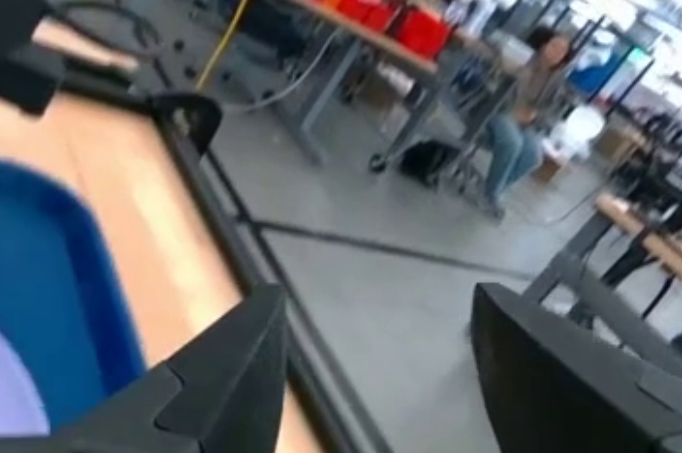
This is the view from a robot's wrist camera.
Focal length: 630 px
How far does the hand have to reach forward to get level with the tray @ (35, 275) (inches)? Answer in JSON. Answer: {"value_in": 11.2}
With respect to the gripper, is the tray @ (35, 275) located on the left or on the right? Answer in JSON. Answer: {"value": "left"}
